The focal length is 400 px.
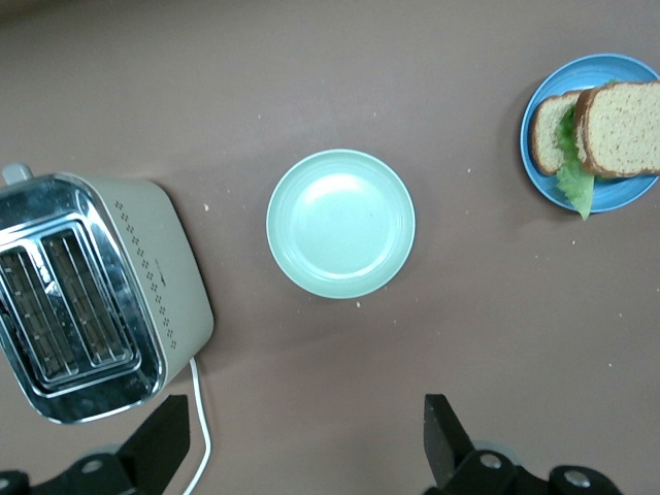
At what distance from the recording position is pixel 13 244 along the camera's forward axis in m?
0.382

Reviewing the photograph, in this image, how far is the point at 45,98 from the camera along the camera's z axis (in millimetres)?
541

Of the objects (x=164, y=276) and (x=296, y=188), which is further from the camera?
(x=296, y=188)

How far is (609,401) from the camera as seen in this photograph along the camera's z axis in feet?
1.913

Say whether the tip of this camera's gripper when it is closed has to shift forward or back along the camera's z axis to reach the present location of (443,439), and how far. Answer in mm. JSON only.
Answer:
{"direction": "back", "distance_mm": 43}

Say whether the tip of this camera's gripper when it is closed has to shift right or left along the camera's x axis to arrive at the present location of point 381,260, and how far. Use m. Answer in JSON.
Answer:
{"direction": "right", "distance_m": 0.076}

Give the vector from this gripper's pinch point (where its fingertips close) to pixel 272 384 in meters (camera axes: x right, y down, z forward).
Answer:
(-0.080, 0.134, 0.427)

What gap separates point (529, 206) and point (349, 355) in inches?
12.93

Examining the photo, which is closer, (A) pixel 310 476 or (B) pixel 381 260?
(B) pixel 381 260

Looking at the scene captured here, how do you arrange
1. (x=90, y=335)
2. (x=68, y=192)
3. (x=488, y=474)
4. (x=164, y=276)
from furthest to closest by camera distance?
(x=164, y=276) > (x=90, y=335) > (x=68, y=192) > (x=488, y=474)

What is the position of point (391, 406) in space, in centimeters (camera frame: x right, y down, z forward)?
(8.6, 23.1, 59.2)

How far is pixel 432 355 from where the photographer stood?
0.580 metres

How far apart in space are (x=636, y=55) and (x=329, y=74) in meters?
0.403

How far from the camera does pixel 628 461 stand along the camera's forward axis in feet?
1.952

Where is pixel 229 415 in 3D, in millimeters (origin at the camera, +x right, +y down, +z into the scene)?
(-157, 246, 600)

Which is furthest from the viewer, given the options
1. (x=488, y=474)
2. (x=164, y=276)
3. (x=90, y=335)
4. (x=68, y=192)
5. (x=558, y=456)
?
(x=558, y=456)

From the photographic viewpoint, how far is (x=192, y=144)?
54.6cm

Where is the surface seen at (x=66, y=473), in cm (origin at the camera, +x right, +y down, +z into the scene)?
(-6.8, 5.7, 10.1)

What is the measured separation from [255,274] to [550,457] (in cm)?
52.0

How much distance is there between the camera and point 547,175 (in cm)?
53.2

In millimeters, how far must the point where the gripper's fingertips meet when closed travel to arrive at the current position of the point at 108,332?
324

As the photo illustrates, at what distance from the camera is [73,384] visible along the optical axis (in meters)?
0.400

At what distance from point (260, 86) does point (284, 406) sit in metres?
0.459

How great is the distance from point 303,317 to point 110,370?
0.255 metres

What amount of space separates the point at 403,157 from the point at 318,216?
141mm

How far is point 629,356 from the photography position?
573mm

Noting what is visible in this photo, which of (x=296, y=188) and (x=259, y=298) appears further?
(x=259, y=298)
